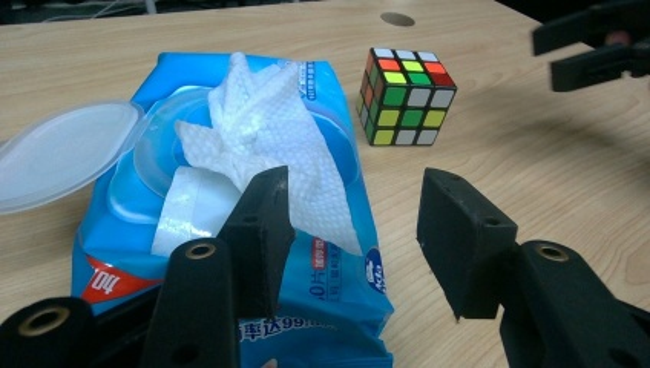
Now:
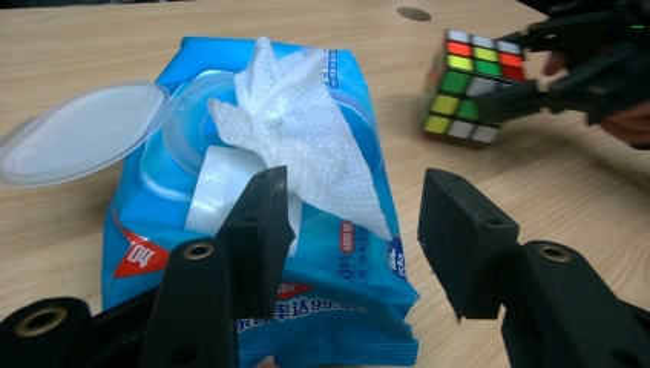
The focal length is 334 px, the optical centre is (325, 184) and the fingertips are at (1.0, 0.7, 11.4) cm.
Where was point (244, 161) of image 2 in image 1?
[212, 182]
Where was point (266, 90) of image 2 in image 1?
[240, 106]
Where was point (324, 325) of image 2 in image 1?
[296, 343]
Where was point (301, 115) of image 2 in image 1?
[275, 130]
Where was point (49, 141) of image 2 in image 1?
[20, 165]
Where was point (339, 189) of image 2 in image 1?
[310, 205]
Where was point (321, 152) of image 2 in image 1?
[291, 169]
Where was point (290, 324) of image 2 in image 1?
[262, 343]
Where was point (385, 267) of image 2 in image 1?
[359, 282]
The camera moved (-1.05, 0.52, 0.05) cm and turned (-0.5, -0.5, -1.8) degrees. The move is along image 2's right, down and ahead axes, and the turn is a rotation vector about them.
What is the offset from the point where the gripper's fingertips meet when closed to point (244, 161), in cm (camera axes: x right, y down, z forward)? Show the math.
In image 1: (212, 182)
Lens distortion: small
Without the rotation = (212, 182) rotated by (0.5, 0.5, 1.8) degrees = (215, 176)
Shift in x = 215 − 244 = -29 px
Pixels from centre = 215 − 325 = -110 px
Depth = (focal length × move right − pixels from centre × move ahead) ÷ shift = (334 × (-1.05) − (-110) × 0.05) ÷ (-29) = (-350.7 − (-5.5)) ÷ (-29) = -345.2 ÷ (-29) = 11.9 cm
Right of the camera = (x − centre x) × depth ÷ focal length = (244 − 325) × 11.9 ÷ 334 = -2.9 cm
Down from the camera = (y − centre y) × depth ÷ focal length = (161 − 184) × 11.9 ÷ 334 = -0.8 cm
Offset = (right, down, depth) − fingertips = (-2.9, -0.8, 11.9) − (1.0, 0.7, 11.4) = (-3.9, -1.5, 0.5) cm
Would the fingertips close on that exact spot? maybe
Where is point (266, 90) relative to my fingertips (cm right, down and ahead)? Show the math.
In image 1: (240, 106)
Lens distortion: small
Without the rotation = (240, 106) rotated by (0.5, 0.5, 1.8) degrees = (245, 101)
Shift in x = 245 − 266 = -21 px
Pixels from centre = 245 − 325 = -80 px
Depth = (focal length × move right − pixels from centre × move ahead) ÷ shift = (334 × (-1.05) − (-80) × 0.05) ÷ (-21) = (-350.7 − (-4)) ÷ (-21) = -346.7 ÷ (-21) = 16.5 cm
Right of the camera = (x − centre x) × depth ÷ focal length = (266 − 325) × 16.5 ÷ 334 = -2.9 cm
Down from the camera = (y − centre y) × depth ÷ focal length = (90 − 184) × 16.5 ÷ 334 = -4.6 cm
Offset = (right, down, depth) − fingertips = (-2.9, -4.6, 16.5) − (1.0, 0.7, 11.4) = (-3.9, -5.3, 5.1) cm
Would the fingertips close on that exact spot? no
